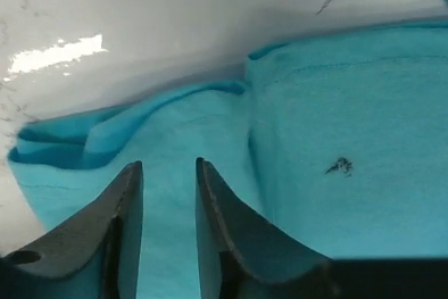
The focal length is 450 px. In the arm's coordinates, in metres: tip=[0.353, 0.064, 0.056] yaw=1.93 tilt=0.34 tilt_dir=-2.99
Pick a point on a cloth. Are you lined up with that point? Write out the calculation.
Cloth: at (361, 139)
Where the gripper would land: (160, 116)
Gap right in the picture ≈ 0.089 m
Gap up in the picture ≈ -0.016 m
Picture right, in the arm's axes = (cos(yaw), sin(yaw)) = (cos(1.93), sin(1.93)) = (-0.352, 0.936)
Picture up, in the arm's axes = (-sin(yaw), cos(yaw)) = (-0.936, -0.352)
Move = gap right × picture right + gap up × picture up = 0.089 × (-0.352, 0.936) + (-0.016) × (-0.936, -0.352) = (-0.016, 0.089) m
Goal = tip + move = (0.353, 0.064) + (-0.016, 0.089) = (0.337, 0.153) m
Length of the move = √((-0.016)² + 0.089²) = 0.090 m
Lined up (within 0.02 m)? 0.090 ≥ 0.02, so no
